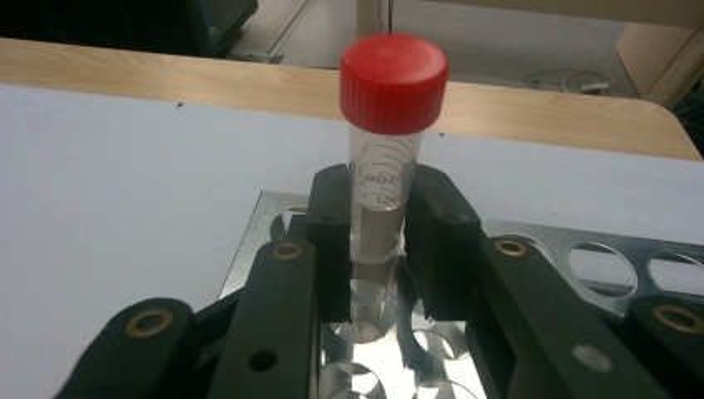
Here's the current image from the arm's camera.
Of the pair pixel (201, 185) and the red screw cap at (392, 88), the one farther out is pixel (201, 185).
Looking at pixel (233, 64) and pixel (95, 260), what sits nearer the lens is pixel (95, 260).
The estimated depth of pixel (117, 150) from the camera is 0.247 meters.
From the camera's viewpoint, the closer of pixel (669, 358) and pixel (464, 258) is pixel (669, 358).
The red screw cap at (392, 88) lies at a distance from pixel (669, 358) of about 0.056 meters.
